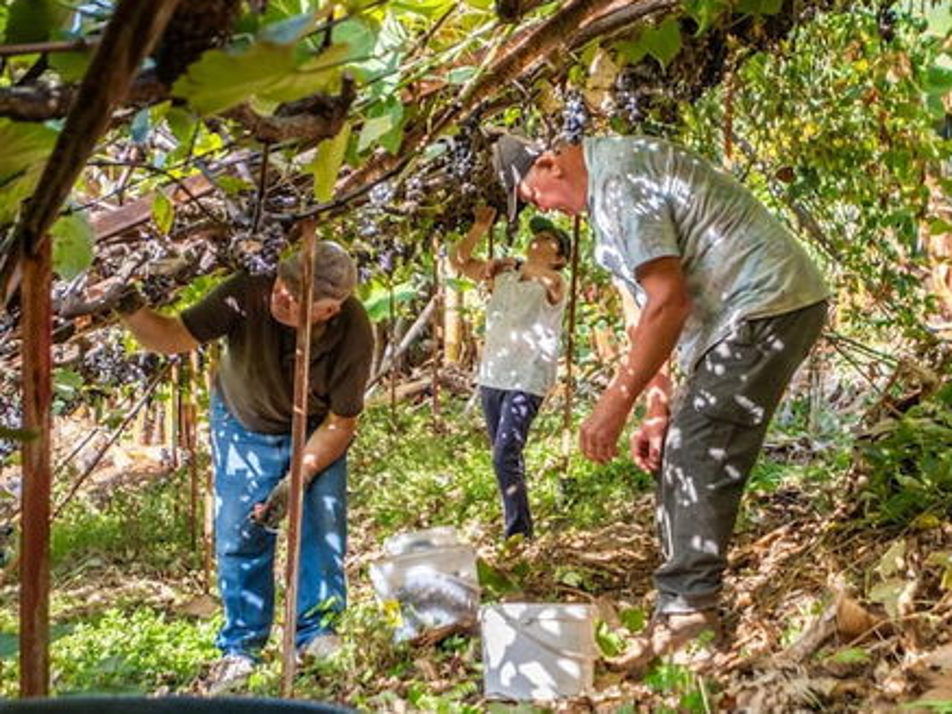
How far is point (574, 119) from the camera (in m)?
3.404
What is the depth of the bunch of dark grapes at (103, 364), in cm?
464.8
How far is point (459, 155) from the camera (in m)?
3.600
